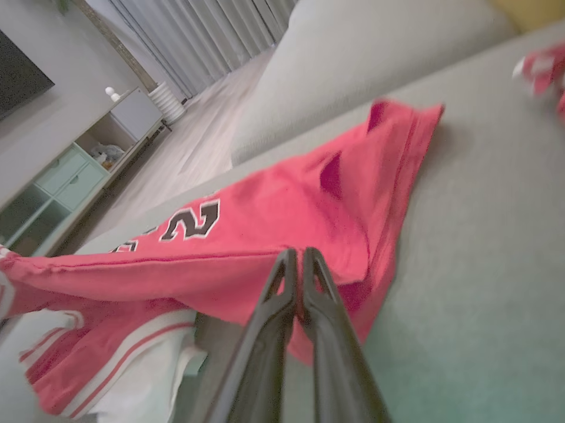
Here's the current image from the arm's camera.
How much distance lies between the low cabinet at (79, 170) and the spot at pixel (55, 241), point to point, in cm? 54
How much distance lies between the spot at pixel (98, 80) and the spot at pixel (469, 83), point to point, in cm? 342
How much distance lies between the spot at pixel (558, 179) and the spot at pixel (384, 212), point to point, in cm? 10
